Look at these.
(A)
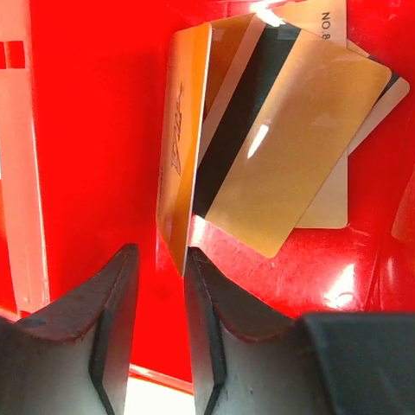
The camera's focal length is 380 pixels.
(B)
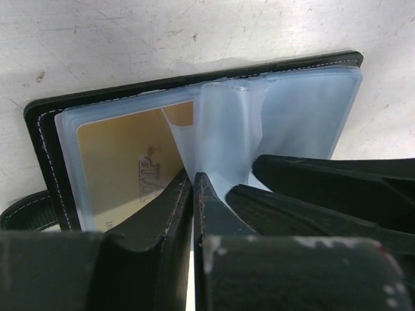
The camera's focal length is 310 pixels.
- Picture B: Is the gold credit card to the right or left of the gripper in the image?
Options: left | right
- left
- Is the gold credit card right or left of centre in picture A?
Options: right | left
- right
